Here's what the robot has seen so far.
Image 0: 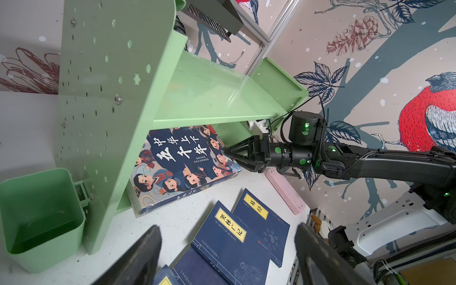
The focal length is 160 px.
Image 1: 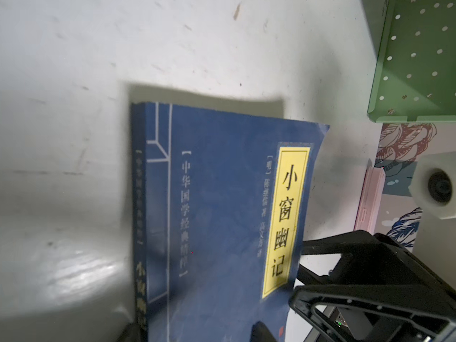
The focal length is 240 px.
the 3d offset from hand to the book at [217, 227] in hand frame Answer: 1.1 centimetres right; 2.7 centimetres up; 3.0 centimetres forward.
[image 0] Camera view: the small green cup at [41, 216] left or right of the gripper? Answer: Left.
